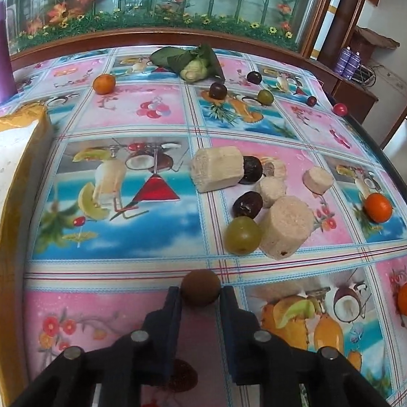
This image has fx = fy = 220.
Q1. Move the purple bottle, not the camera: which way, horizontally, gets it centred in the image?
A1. Left

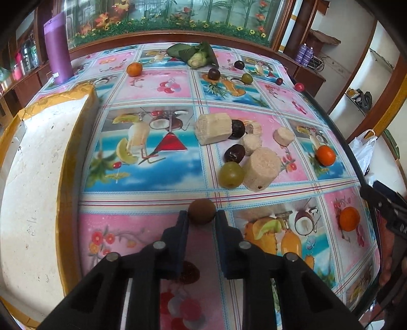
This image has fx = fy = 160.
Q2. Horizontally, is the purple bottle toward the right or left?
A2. Right

